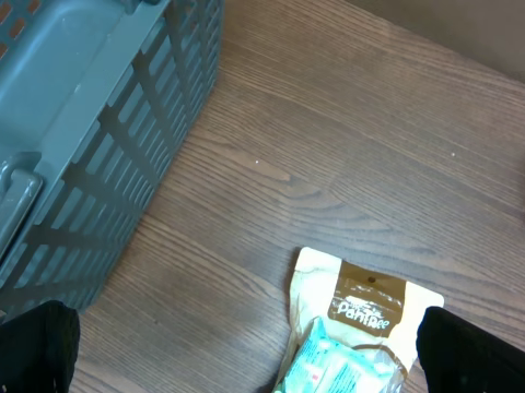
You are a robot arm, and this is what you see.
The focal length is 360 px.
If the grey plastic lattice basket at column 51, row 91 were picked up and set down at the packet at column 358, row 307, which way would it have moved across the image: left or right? Right
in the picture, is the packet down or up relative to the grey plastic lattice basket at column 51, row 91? Down
